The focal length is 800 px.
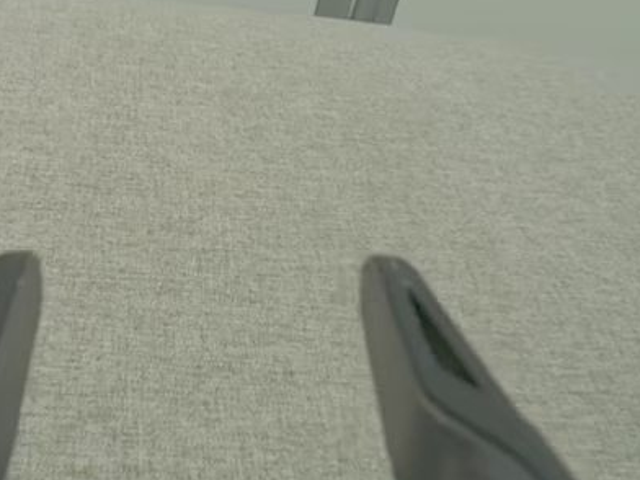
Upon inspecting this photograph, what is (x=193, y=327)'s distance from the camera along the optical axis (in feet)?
0.70

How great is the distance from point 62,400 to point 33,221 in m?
0.07

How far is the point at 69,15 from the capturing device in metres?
0.35

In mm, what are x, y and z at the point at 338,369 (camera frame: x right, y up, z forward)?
(5, -34, 216)

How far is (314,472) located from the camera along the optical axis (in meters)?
0.19

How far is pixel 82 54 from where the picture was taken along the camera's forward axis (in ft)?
1.05

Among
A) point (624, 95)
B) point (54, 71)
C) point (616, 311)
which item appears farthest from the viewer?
point (624, 95)

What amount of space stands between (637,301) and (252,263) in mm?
123

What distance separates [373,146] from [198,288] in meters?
0.11

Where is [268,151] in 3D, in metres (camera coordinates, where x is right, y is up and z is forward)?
(-0.019, 0.033, 0.289)

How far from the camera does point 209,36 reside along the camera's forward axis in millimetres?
367

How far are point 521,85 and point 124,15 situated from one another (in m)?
0.19

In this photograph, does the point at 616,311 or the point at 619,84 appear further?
the point at 619,84

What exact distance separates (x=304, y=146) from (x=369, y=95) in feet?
0.20

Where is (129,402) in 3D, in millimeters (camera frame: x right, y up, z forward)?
(-47, -40, 191)

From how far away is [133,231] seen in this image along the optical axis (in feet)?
0.78

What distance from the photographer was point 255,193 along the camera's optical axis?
0.27m

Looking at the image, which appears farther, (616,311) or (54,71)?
(54,71)

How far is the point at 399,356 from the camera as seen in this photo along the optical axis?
0.09 meters

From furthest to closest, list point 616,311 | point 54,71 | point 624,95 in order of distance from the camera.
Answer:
point 624,95
point 54,71
point 616,311

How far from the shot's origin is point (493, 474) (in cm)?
7.6

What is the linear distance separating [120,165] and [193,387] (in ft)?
0.31

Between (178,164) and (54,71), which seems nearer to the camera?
(178,164)
